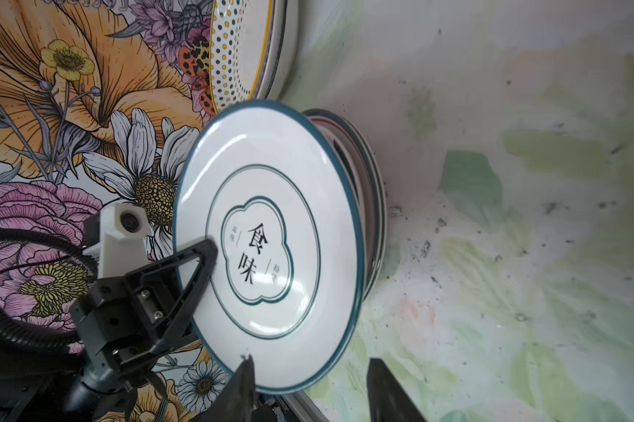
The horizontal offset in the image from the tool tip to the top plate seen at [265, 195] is 2.8 cm to the left.
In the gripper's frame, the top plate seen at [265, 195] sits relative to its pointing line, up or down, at 3.4 cm up.
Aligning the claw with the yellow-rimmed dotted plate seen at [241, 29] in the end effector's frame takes 9.4 cm to the left and 17.1 cm up.
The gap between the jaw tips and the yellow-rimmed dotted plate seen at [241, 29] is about 42.0 cm.
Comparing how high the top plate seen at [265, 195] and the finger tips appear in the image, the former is higher.
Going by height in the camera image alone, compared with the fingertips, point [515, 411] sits lower.
